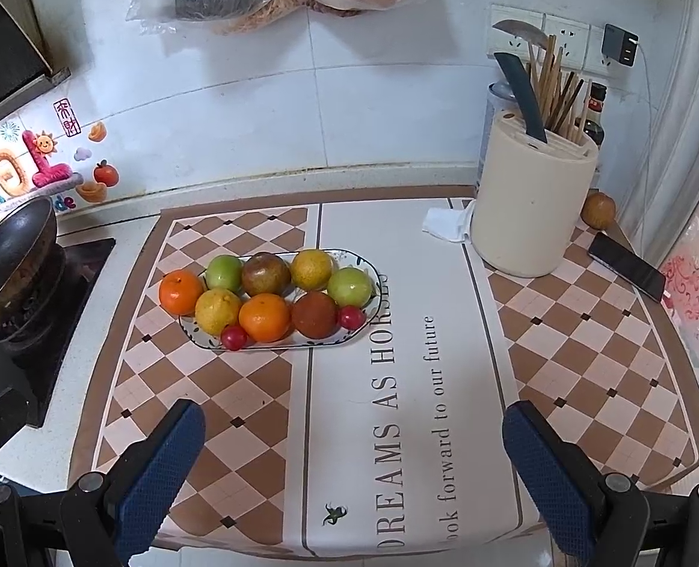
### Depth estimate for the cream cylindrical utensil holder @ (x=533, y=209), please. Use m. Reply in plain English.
Depth: 0.415 meters.

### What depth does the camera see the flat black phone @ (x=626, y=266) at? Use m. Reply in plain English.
Somewhere near 0.487 meters.

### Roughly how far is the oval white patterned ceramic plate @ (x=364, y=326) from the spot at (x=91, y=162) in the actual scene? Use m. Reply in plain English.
The distance is about 0.613 meters.

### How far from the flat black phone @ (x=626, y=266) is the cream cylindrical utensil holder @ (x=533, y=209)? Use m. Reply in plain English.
Around 0.247 meters, point to point.

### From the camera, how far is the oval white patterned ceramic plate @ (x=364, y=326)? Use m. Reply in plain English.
0.465 meters from the camera.

